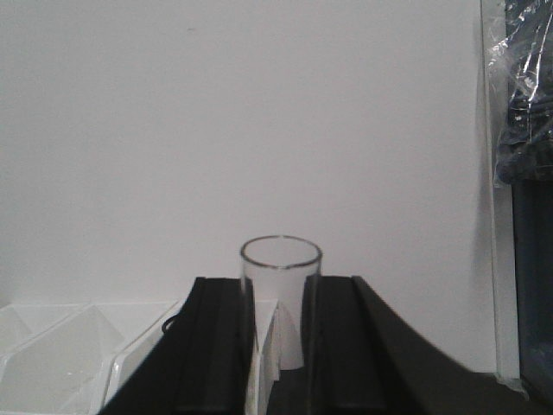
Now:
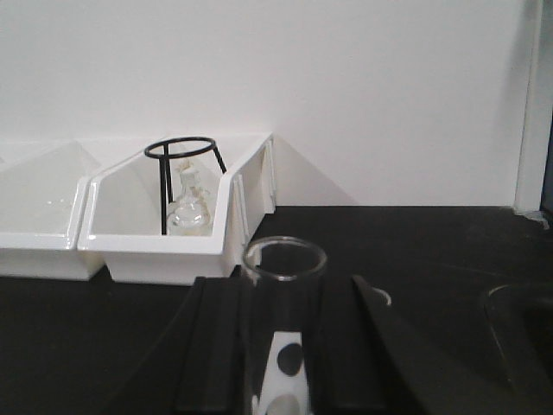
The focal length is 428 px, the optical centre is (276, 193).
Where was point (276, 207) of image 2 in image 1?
[281, 372]
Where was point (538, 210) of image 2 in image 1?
[519, 377]
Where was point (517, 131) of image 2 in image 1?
[487, 303]
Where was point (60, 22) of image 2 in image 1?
[94, 206]
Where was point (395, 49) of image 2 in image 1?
[376, 233]
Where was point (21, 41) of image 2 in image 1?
[58, 220]
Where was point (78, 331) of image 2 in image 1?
out of view
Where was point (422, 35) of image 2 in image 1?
[396, 223]
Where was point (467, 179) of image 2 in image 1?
[450, 345]
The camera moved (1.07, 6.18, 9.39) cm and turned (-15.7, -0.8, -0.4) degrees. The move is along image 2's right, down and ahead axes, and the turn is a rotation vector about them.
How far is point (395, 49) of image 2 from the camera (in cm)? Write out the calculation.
Match in image 1: (376, 233)
Lens distortion: small
Without the rotation = (376, 233) rotated by (15.7, 0.8, 0.4) degrees = (384, 115)
Shift in y = 115 - 49 = 66 px
Pixels from centre = 115 - 193 = -78 px
Depth = (focal length * move down - pixels from centre * move ahead) / shift = (428 * 6.18 - (-78) * 9.39) / 66 = (2645.04 - (-732.42)) / 66 = 3377.46 / 66 = 51.2 cm
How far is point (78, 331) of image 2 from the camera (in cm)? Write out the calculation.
Match in image 1: out of view, so can't triangulate
Estimated depth ≈ 39.5 cm
